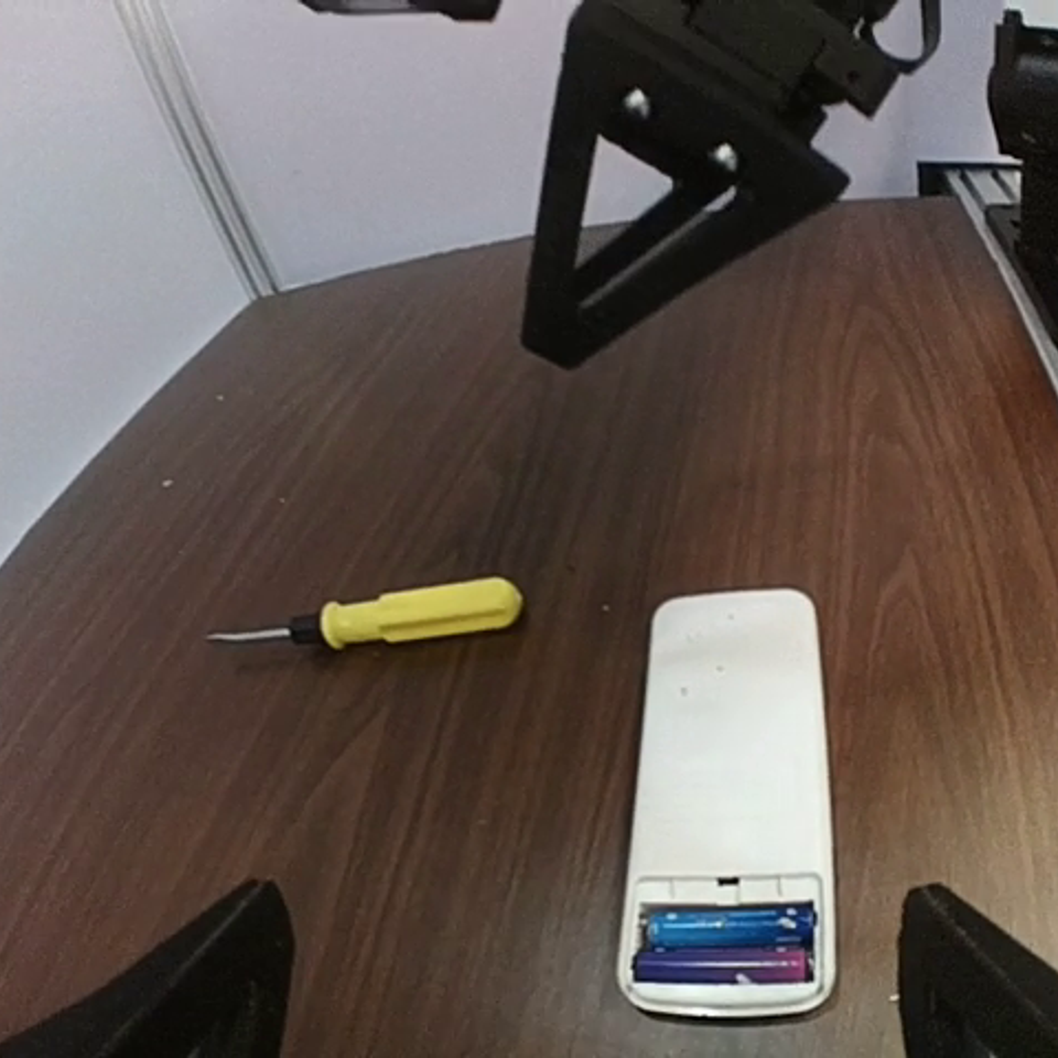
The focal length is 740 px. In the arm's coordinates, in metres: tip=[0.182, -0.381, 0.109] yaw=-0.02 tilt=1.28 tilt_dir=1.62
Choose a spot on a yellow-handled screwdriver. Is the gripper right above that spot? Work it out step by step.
Yellow-handled screwdriver: pixel (470, 607)
Where the gripper would land: (690, 1049)
Error right in the picture ≈ -0.068 m
Error up in the picture ≈ 0.157 m
Picture right, in the arm's axes = (cos(yaw), sin(yaw)) = (cos(-0.02), sin(-0.02)) = (1.000, -0.020)
Picture up, in the arm's axes = (-sin(yaw), cos(yaw)) = (0.020, 1.000)
Move = error right · picture right + error up · picture up = -0.068 · (1.000, -0.020) + 0.157 · (0.020, 1.000) = (-0.065, 0.158) m
Target = tip + move = (0.182, -0.381) + (-0.065, 0.158) = (0.117, -0.223) m
Length of the move = √((-0.065)² + 0.158²) = 0.171 m
Lined up (within 0.02 m)? 0.171 ≥ 0.02, so no
